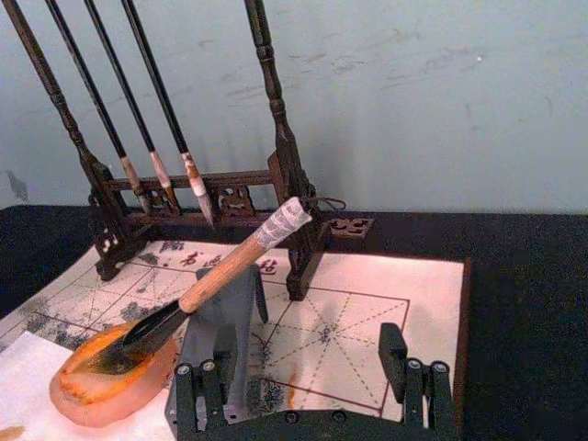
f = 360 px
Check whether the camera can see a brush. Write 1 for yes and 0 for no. 1
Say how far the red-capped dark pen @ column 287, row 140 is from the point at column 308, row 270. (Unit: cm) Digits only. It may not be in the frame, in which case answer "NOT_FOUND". NOT_FOUND
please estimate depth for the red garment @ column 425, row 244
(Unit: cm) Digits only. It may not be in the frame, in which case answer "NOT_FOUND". NOT_FOUND
